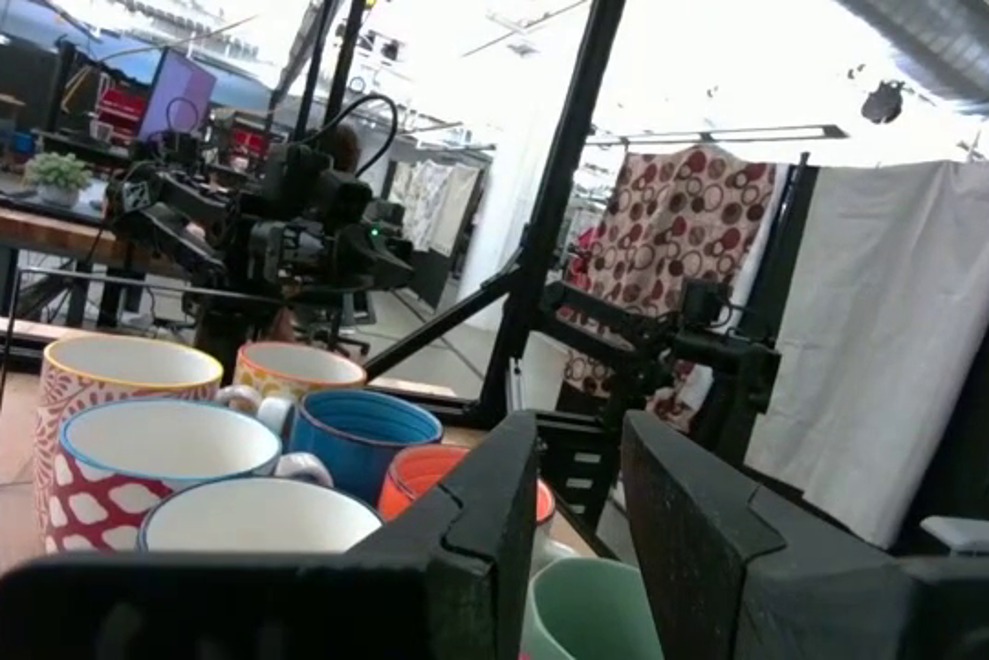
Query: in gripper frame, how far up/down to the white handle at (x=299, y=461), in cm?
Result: down: 10.4 centimetres
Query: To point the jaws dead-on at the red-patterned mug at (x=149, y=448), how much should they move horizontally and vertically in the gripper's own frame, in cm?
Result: left: 17.5 centimetres and down: 7.6 centimetres
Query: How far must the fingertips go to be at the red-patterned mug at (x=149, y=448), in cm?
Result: 22.7 centimetres
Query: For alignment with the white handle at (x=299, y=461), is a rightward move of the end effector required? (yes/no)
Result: no
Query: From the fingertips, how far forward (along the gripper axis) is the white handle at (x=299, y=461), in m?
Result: 0.159 metres
